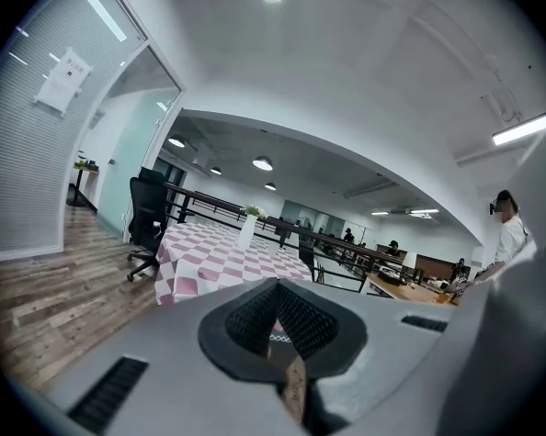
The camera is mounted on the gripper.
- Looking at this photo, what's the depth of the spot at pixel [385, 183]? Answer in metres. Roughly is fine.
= 3.9
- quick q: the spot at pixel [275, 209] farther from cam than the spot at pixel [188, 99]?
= Yes
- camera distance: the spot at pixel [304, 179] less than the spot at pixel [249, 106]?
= No
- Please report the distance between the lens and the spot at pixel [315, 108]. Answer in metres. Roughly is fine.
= 1.5
